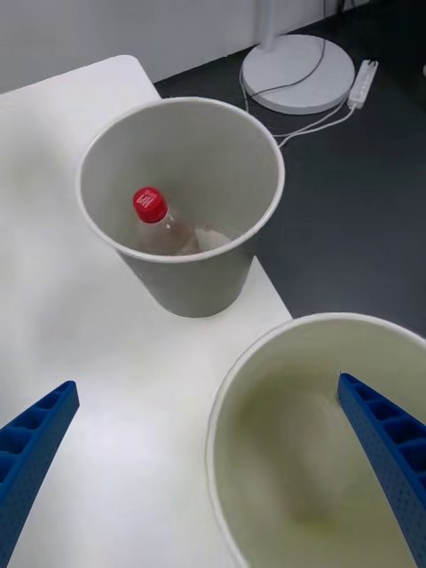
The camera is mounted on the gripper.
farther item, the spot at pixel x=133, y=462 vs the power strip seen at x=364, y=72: power strip seen at x=364, y=72
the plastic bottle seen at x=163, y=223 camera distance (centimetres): 35
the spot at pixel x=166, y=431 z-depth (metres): 0.47
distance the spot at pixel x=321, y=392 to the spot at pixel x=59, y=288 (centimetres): 43
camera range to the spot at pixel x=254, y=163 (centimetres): 41
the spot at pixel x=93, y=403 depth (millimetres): 491
